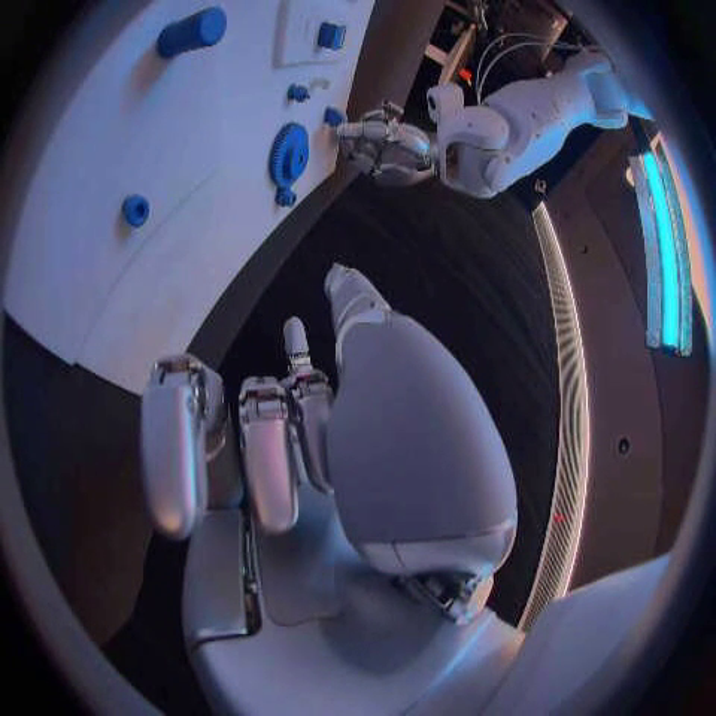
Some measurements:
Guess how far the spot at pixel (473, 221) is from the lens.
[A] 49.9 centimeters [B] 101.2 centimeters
B
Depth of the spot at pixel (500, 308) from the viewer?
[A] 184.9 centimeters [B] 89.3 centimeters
B
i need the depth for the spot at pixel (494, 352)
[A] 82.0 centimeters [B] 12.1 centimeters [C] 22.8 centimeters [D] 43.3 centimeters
A
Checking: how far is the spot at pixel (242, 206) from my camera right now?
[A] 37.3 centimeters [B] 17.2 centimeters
B
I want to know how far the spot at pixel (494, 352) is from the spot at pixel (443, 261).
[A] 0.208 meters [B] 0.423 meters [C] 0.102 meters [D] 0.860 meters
B
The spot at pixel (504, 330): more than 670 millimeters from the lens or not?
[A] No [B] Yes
B
